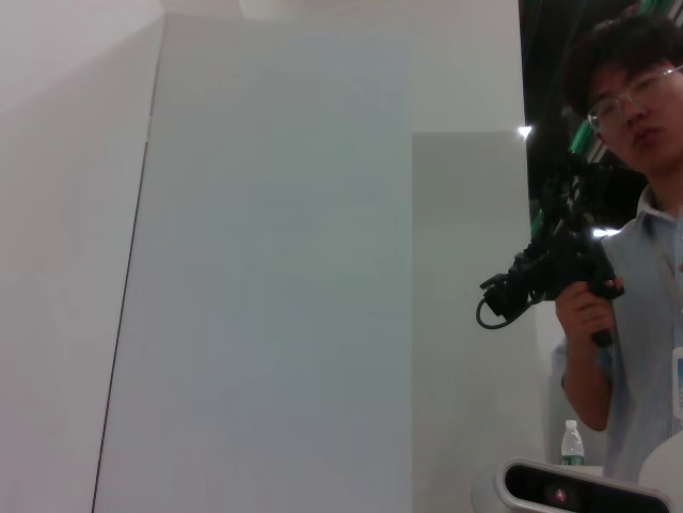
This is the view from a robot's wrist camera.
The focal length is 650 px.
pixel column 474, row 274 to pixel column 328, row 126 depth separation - 13.4 in.
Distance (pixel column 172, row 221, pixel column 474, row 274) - 24.8 in.
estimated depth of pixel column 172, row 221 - 34.8 in.
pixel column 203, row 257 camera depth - 34.2 in.
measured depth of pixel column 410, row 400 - 32.0 in.
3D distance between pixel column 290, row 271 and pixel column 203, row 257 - 4.7 in.
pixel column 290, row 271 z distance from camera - 33.9 in.
